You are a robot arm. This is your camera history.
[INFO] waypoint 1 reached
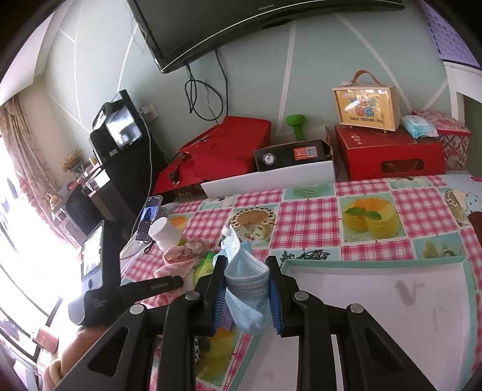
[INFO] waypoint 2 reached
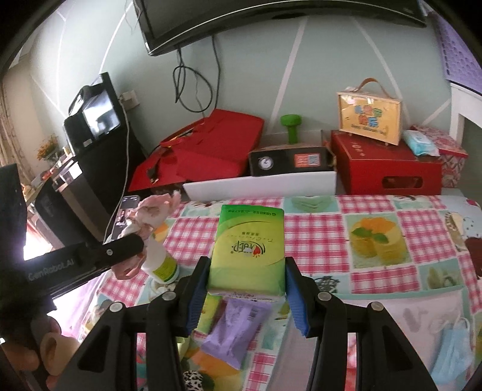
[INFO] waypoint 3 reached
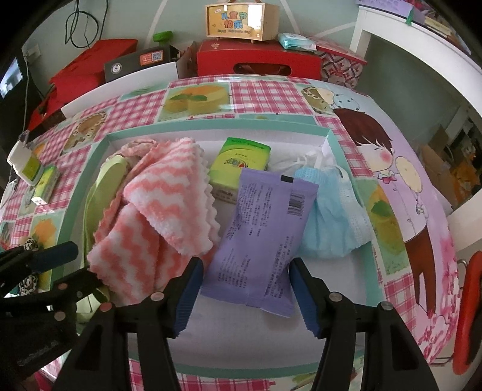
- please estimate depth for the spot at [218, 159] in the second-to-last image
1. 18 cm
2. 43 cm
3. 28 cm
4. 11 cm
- 2
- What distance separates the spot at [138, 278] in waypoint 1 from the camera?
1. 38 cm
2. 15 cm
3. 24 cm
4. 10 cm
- 1
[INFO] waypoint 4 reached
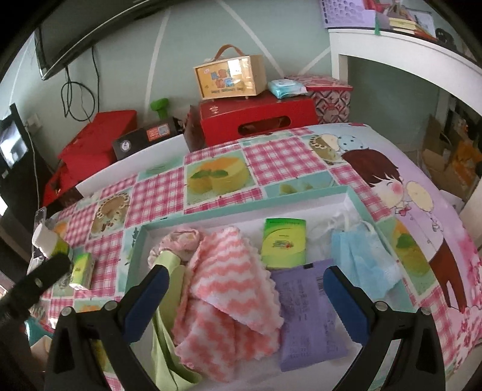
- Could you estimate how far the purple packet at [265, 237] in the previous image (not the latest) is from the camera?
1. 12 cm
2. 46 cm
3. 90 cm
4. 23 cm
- 1
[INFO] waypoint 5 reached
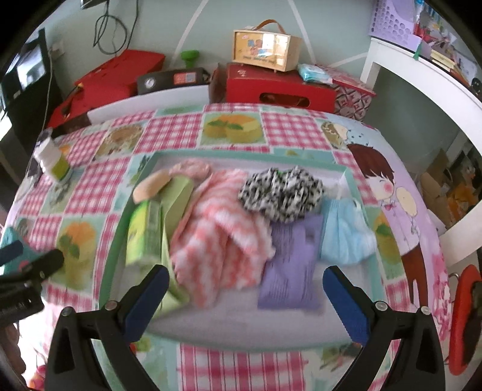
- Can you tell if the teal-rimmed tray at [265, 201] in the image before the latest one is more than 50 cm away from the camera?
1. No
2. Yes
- 1
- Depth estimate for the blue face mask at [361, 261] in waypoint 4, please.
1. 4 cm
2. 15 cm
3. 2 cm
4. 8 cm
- 2
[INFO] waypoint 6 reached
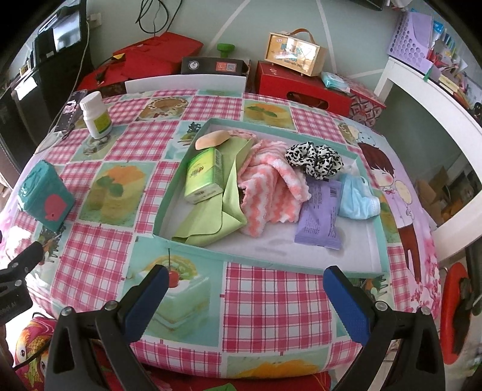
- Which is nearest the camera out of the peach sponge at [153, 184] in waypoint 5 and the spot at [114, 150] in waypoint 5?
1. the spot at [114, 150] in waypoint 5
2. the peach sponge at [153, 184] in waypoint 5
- 2
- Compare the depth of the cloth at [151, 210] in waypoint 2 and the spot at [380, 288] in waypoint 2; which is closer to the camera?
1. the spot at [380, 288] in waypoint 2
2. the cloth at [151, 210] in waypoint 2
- 2
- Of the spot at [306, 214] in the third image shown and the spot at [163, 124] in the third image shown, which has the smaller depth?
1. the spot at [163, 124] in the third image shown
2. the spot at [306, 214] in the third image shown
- 2
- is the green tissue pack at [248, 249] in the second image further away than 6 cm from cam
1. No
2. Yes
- 2
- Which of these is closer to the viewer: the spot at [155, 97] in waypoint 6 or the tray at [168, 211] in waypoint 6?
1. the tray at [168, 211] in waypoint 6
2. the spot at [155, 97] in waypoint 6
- 1
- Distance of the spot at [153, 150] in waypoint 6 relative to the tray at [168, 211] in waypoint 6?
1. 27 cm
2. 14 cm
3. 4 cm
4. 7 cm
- 2
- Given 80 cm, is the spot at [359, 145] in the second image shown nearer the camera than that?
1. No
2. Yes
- 2
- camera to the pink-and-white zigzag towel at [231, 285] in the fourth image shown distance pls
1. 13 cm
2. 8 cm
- 1
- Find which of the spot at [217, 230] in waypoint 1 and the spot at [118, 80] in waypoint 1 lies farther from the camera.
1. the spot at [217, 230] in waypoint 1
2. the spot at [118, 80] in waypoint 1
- 2
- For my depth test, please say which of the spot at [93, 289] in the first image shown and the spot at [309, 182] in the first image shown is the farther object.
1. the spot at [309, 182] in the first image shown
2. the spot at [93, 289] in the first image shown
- 1
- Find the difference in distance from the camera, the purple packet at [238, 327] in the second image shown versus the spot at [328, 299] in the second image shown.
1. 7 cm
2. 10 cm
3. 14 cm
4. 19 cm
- 3
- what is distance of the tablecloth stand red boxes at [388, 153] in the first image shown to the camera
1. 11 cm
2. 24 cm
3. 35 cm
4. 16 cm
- 3
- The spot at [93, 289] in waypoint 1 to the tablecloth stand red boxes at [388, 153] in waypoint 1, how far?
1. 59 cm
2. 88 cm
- 1
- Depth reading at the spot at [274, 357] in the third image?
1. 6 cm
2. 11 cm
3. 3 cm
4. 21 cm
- 2
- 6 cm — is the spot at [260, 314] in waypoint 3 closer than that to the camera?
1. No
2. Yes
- 1
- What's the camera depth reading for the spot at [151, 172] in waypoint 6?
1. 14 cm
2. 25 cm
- 2
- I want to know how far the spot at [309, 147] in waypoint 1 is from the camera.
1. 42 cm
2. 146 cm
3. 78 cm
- 1
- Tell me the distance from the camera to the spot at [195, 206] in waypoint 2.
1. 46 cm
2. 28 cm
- 1
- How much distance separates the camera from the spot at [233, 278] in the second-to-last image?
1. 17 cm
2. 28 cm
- 1
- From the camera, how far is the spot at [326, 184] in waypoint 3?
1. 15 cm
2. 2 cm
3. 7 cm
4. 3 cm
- 1
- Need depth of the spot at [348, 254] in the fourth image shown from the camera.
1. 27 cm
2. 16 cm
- 2
